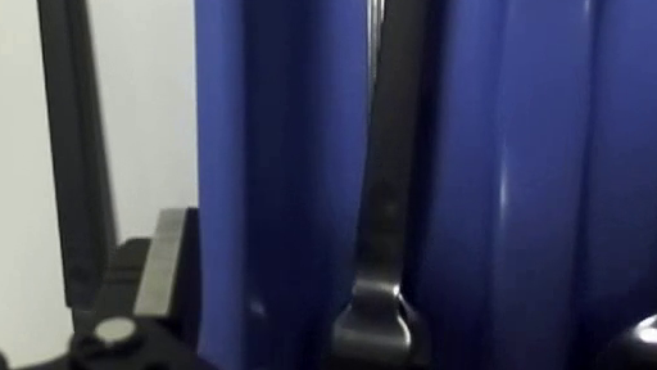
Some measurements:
In camera coordinates, the surface at (380, 222) has a depth of 214 mm.
Measured from the camera, the black-handled spoon at pixel (69, 84) is 233 mm away.
As for the surface at (578, 308) and the blue tray at pixel (217, 59), the farther away is the surface at (578, 308).
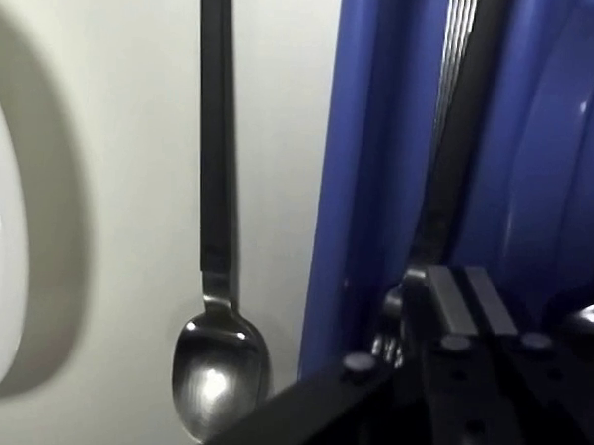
In camera coordinates, the blue cutlery tray at pixel (339, 207) has a depth of 219 mm.
Measured from the camera, the surface at (126, 139) is 278 mm away.
As for the surface at (383, 276) and the surface at (561, 14), the farther away is the surface at (383, 276).
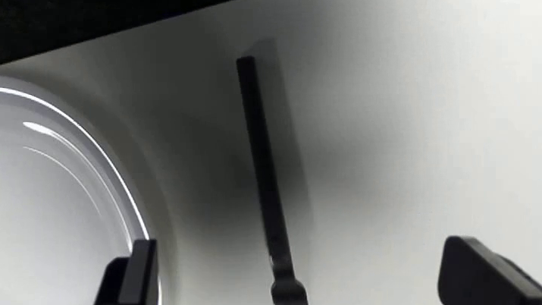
In camera coordinates, the fork at pixel (264, 167) has a depth of 292 mm.
Measured from the camera, the surface at (62, 93) is 286 mm away.
As for the surface at (109, 108) and the surface at (524, 300), the farther away is the surface at (109, 108).
